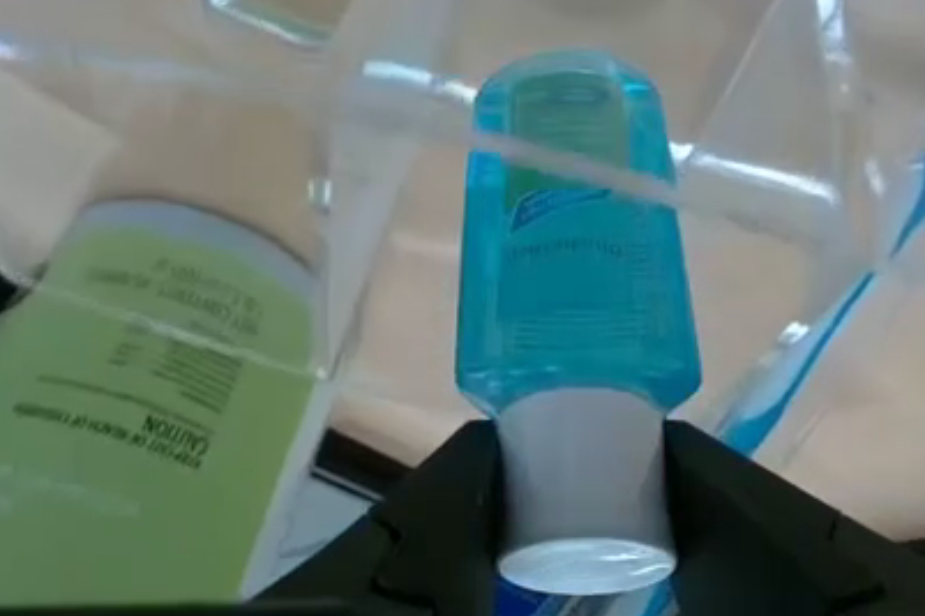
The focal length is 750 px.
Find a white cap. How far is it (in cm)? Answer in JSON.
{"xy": [584, 543], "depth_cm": 9.1}
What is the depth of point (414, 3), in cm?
15.9
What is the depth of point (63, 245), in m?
0.209
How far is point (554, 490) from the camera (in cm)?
9.4
